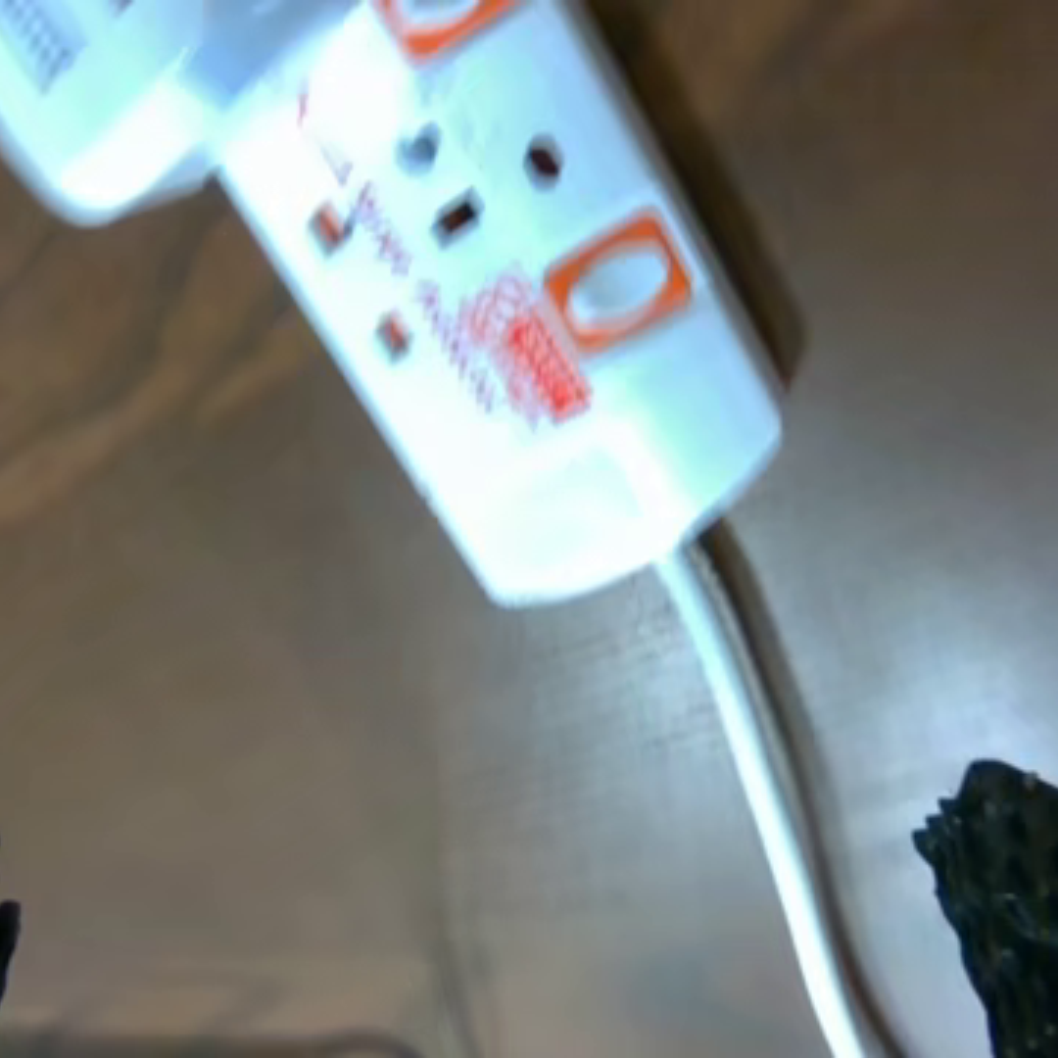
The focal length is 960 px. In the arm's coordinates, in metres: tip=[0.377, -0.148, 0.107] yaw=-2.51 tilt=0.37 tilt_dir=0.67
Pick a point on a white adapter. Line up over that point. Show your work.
White adapter: pixel (415, 130)
Spot straight below the gripper: (621, 506)
Offset right in the picture ≈ -0.038 m
Offset up in the picture ≈ 0.064 m
Picture right, in the arm's axes = (cos(yaw), sin(yaw)) = (cos(-2.51), sin(-2.51)) = (-0.807, -0.590)
Picture up, in the arm's axes = (-sin(yaw), cos(yaw)) = (0.590, -0.807)
Move = offset right * picture right + offset up * picture up = -0.038 * (-0.807, -0.590) + 0.064 * (0.590, -0.807) = (0.068, -0.029) m
Target = tip + move = (0.377, -0.148) + (0.068, -0.029) = (0.445, -0.177) m
Distance to move = sqrt(0.068^2 + (-0.029)^2) = 0.074 m
Lined up before the move (within 0.02 m)? 0.074 >= 0.02, so no
